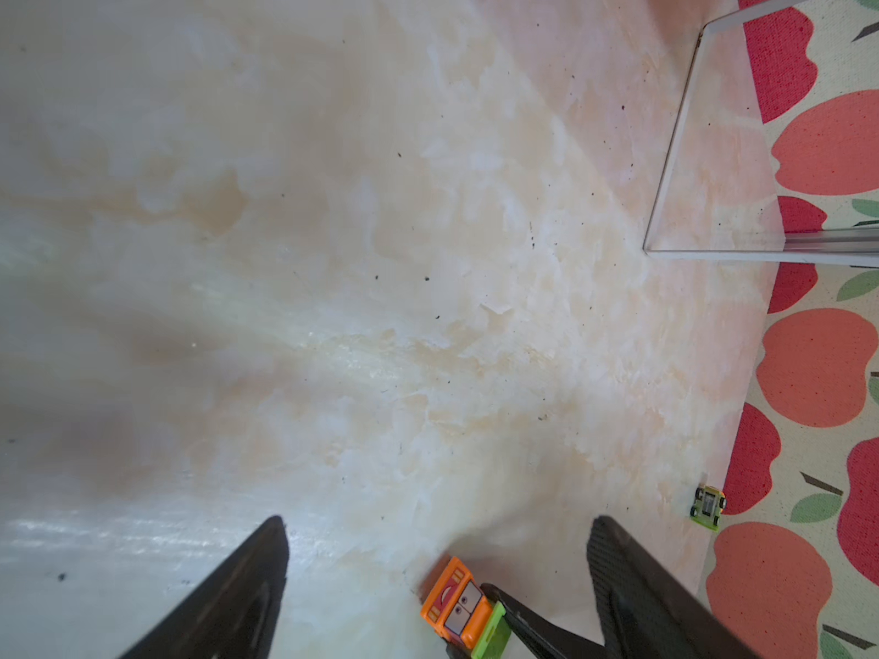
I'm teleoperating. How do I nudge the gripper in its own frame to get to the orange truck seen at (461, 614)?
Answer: 10 mm right; 111 mm down; 38 mm forward
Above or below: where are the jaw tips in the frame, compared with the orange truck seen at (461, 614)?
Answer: above
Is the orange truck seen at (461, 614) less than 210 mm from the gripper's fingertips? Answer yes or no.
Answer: yes
